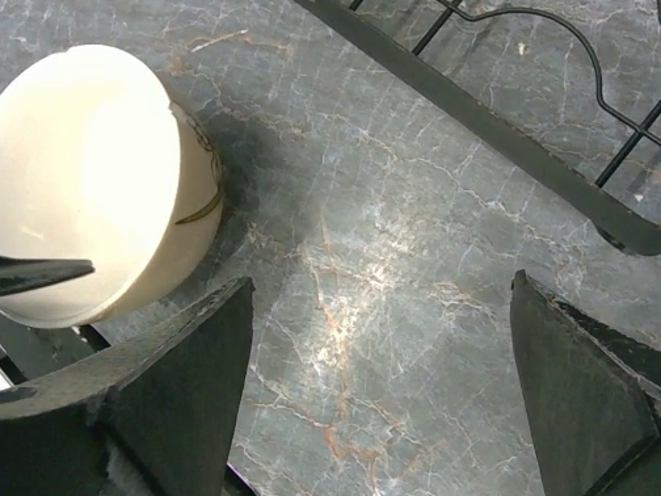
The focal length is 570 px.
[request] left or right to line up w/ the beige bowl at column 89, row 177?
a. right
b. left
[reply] b.
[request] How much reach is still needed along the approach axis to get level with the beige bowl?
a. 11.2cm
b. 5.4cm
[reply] a.
